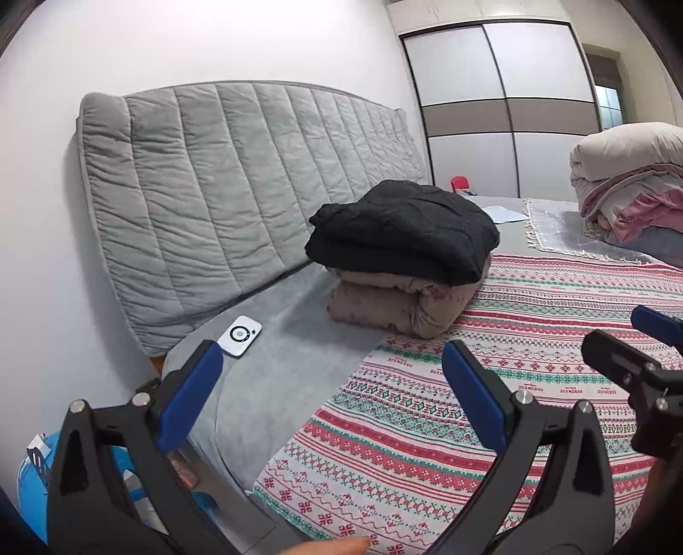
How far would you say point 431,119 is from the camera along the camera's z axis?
195.6 centimetres

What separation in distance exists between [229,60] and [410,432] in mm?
996

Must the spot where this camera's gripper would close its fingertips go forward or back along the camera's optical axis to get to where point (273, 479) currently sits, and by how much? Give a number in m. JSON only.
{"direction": "forward", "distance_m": 0.098}

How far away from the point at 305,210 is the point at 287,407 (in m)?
0.533

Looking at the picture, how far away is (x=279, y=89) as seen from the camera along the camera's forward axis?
669 mm

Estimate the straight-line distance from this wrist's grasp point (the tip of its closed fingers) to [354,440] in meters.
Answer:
0.220

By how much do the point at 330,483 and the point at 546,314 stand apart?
46.4 centimetres

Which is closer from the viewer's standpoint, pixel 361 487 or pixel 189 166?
pixel 361 487

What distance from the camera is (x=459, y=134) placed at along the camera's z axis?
1.876 metres

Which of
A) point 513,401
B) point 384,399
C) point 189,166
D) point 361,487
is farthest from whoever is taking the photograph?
point 189,166

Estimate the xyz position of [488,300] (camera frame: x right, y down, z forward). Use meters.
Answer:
(0.320, 0.059, 0.470)

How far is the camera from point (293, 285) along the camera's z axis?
67.3 cm

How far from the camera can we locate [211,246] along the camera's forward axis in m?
0.507

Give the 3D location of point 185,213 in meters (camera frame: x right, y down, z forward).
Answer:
(-0.295, -0.117, 0.458)

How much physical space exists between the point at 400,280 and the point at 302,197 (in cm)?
43.5

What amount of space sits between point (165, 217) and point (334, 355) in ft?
1.344

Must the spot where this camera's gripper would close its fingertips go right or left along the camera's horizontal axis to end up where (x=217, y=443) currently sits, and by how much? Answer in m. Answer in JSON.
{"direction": "left", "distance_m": 0.160}

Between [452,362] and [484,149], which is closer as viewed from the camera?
[452,362]

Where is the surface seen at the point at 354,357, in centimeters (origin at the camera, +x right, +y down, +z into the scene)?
(3.5, 14.0, 41.4)

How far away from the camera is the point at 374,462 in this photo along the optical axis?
23.5 centimetres

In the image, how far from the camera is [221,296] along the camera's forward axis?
53.1cm

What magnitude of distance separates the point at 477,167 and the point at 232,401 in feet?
7.855

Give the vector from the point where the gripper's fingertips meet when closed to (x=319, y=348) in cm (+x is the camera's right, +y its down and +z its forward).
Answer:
(-2.3, 10.1, 32.1)

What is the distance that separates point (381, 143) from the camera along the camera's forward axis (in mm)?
1166

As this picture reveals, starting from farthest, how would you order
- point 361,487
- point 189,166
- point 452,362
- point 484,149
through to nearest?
point 484,149 > point 189,166 > point 361,487 > point 452,362

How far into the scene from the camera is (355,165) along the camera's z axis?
0.949m

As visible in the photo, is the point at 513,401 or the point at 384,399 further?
the point at 384,399
